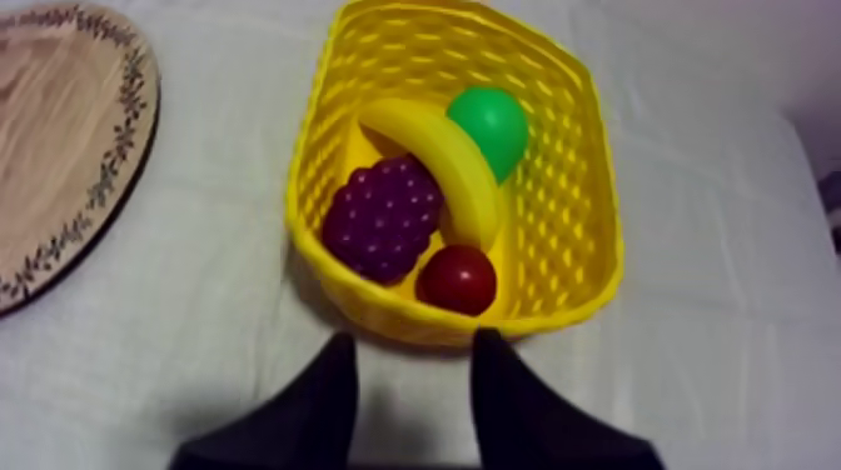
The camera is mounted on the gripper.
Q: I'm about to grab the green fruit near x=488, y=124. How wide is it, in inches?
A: 2.4 in
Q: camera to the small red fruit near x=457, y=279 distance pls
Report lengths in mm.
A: 290 mm
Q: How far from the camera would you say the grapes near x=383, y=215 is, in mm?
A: 288 mm
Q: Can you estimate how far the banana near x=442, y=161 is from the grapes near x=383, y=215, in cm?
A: 5.3 cm
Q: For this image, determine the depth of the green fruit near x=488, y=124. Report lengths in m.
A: 0.324 m
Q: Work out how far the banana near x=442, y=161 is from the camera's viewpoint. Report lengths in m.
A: 0.307 m
